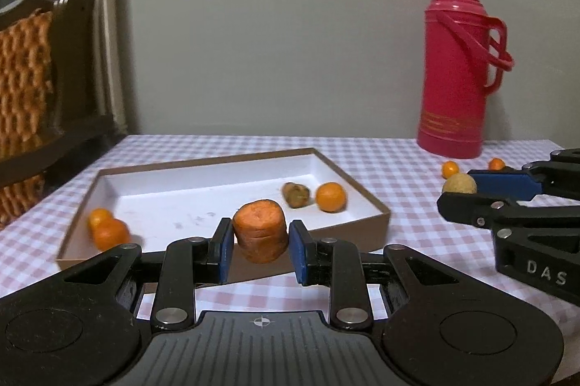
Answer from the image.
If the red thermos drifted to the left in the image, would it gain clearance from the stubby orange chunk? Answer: No.
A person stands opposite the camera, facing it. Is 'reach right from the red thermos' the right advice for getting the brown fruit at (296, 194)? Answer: Yes.
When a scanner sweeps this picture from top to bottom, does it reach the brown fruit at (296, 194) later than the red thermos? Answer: Yes.
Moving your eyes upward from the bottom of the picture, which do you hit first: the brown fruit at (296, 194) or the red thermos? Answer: The brown fruit.
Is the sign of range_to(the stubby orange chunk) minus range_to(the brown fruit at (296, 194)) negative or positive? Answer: Negative.
